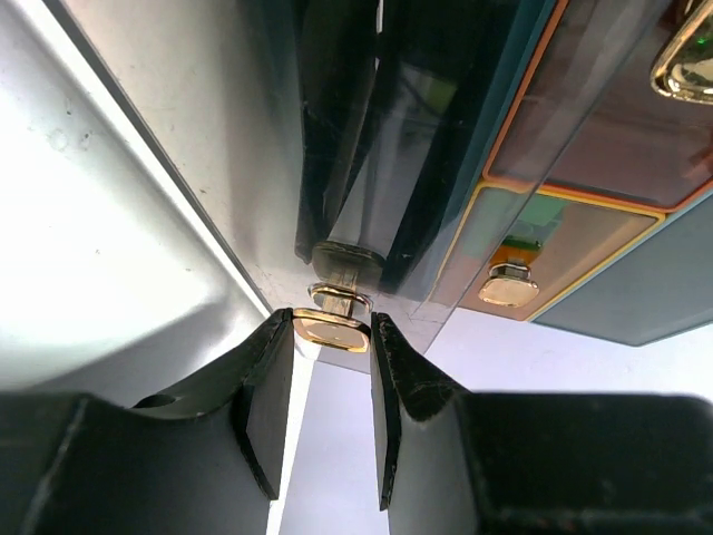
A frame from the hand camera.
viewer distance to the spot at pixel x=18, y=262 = 7 cm
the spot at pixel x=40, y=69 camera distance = 7 cm
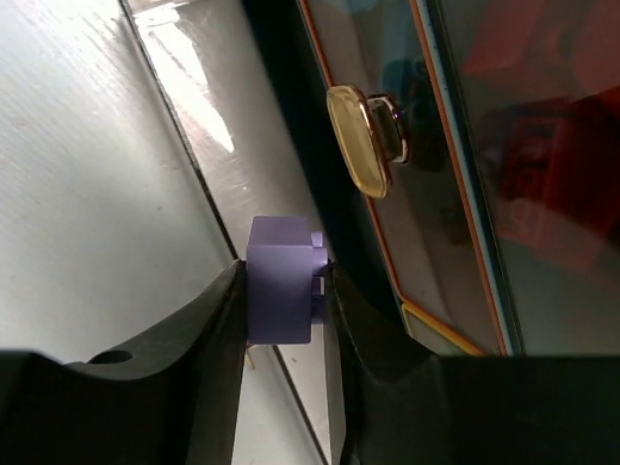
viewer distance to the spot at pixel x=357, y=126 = 15 cm
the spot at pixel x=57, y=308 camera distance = 25 cm
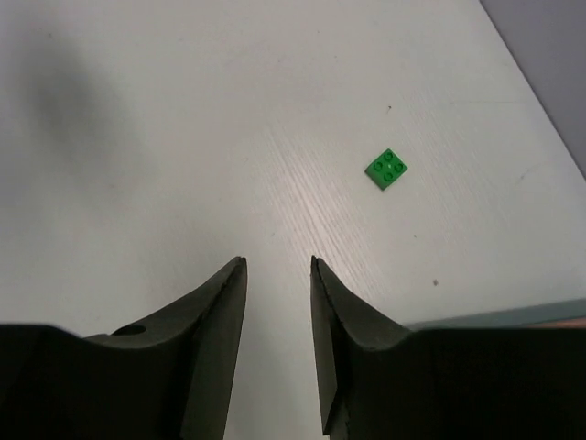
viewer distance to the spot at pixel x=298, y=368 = 38 cm
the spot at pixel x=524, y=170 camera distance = 40 cm
